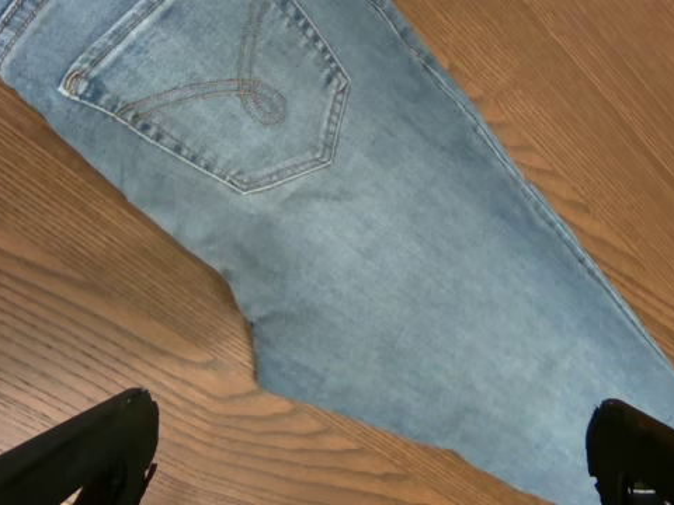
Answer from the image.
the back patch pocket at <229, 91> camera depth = 31.1 cm.
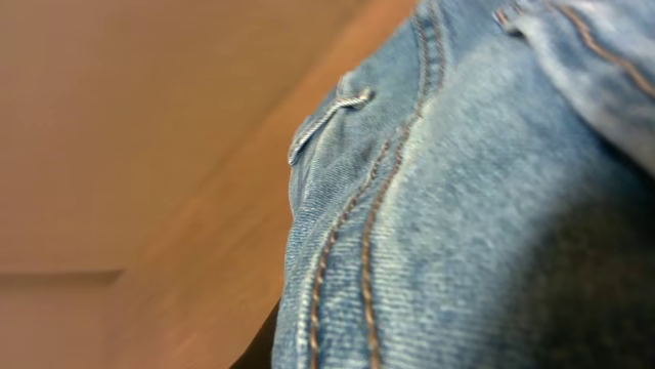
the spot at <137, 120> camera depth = 48.3 cm.
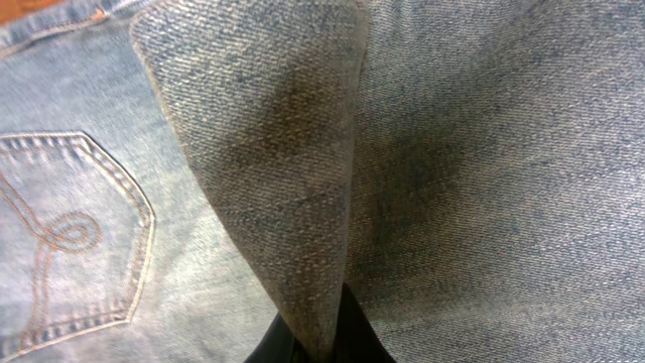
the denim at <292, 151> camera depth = 10.1 cm.
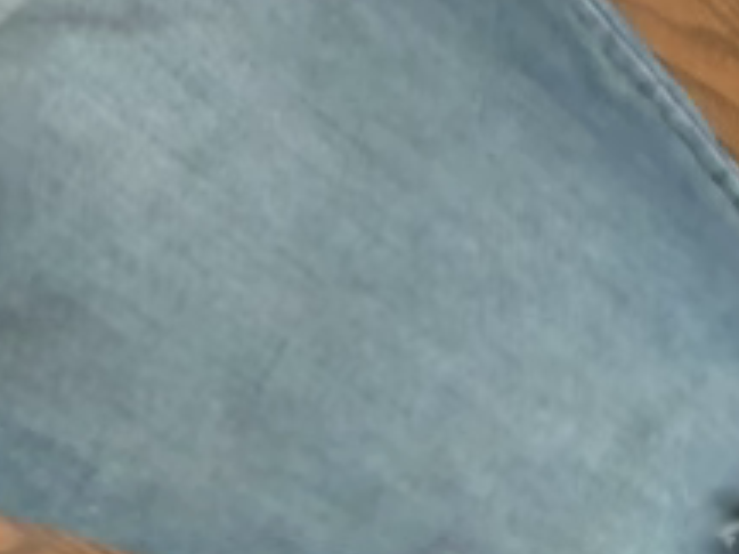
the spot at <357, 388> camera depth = 37.3 cm.
